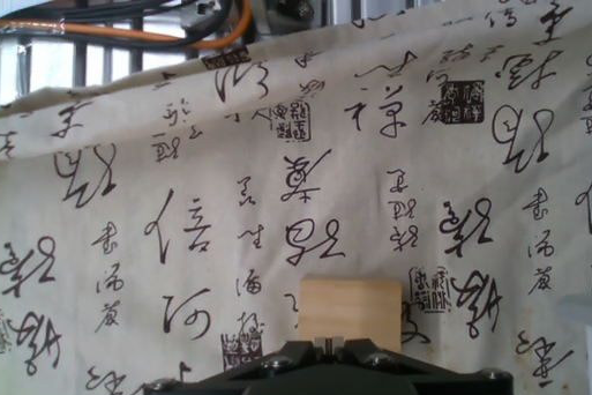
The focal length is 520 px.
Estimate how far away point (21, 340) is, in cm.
34.9
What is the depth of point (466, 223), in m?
0.357
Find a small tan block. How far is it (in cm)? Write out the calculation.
Position in the image: (349, 307)
Endpoints: (299, 307), (399, 316)
Span in pixels = sqrt((399 - 299)^2 + (316 - 307)^2) = 100 px
True span ≈ 5.8 cm
Distance = focal length * true span / span in pixels = 520 * 5.8 / 100 = 30.2 cm
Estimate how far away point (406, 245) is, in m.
0.359
